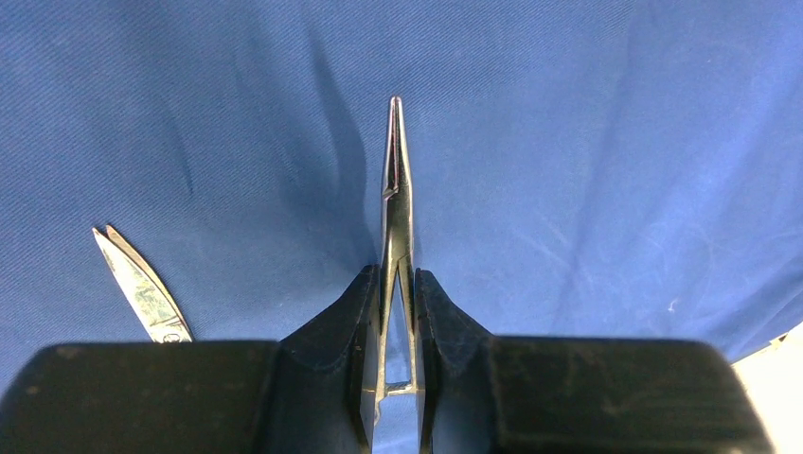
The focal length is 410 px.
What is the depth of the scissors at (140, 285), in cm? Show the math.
True size: about 1.1 cm
Endpoints: (124, 295), (157, 275)
Apparent size = sqrt((157 - 124)^2 + (295 - 275)^2) = 39 px
Depth = focal length * true size / apparent size = 410 * 1.1 / 39 = 11.6 cm
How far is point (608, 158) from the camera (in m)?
0.16
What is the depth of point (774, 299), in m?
0.31
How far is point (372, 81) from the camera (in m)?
0.11
